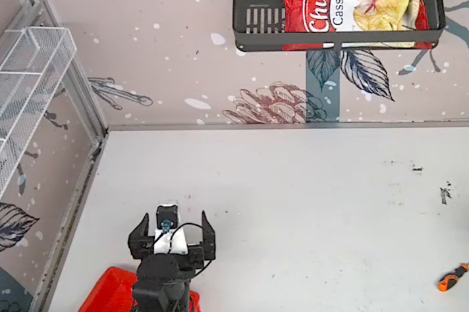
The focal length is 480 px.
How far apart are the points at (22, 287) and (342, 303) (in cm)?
63.8
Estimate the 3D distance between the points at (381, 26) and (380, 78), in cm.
29.8
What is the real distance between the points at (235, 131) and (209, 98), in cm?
10.8
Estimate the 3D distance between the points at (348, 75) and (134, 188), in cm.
58.4
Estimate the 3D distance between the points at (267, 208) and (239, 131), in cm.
28.6
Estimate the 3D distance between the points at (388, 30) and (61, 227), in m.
0.84
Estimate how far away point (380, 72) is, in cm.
117.5
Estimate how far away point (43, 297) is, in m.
0.99
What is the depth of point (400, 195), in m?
1.10
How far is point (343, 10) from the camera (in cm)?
89.8
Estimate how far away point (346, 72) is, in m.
1.17
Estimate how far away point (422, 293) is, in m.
0.94
